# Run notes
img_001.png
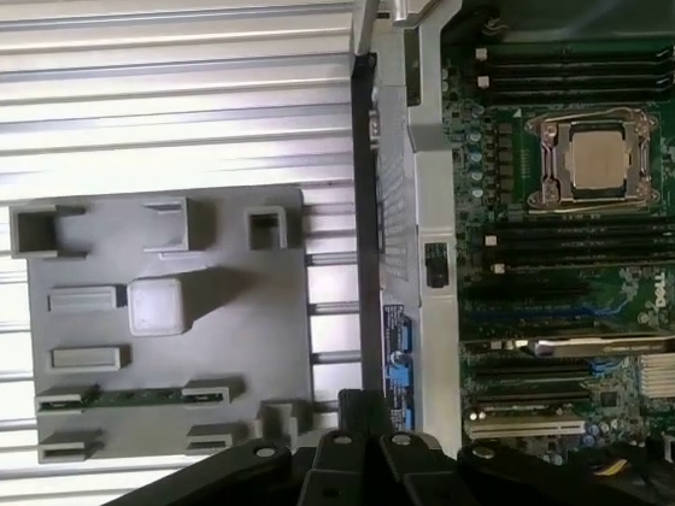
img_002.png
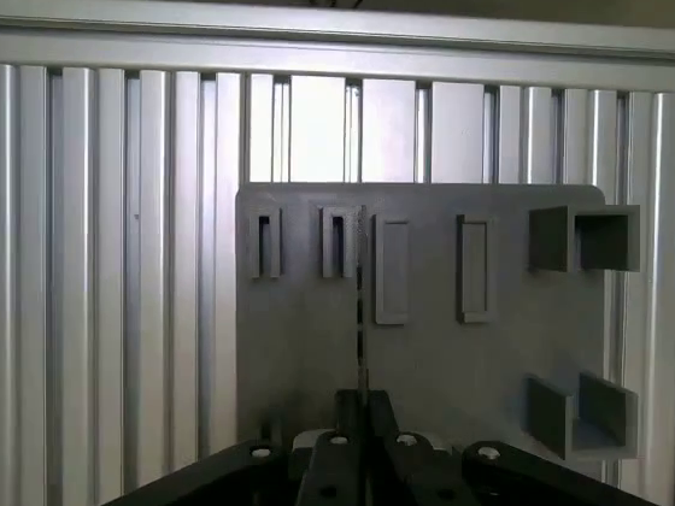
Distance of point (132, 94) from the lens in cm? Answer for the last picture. 25.5cm
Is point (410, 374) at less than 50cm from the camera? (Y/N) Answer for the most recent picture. Y
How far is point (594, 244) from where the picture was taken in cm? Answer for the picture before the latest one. 36.2cm
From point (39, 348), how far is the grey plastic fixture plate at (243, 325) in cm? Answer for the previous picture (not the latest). 16.1cm
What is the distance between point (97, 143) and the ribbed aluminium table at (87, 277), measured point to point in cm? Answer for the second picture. 7.2cm
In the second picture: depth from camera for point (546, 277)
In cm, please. 26.8cm
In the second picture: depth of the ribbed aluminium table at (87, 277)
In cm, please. 24.9cm
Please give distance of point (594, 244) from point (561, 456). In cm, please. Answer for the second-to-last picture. 16.4cm
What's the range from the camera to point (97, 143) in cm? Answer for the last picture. 25.0cm
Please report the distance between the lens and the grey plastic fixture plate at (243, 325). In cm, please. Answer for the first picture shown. 36.9cm
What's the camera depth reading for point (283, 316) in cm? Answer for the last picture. 25.1cm
